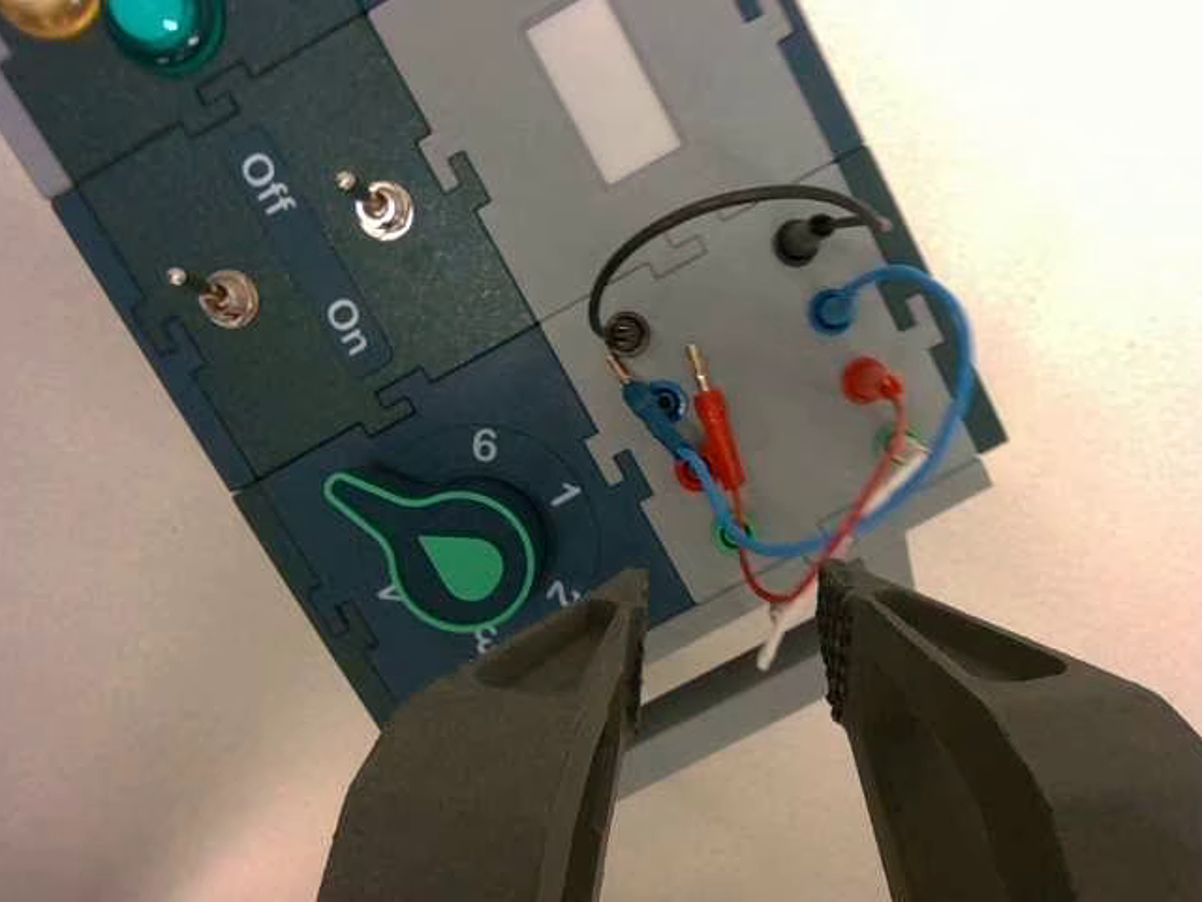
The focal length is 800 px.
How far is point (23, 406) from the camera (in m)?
0.325
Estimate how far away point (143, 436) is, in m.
0.327
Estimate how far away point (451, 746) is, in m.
0.075
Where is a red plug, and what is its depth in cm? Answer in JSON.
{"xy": [720, 450], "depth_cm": 23.4}
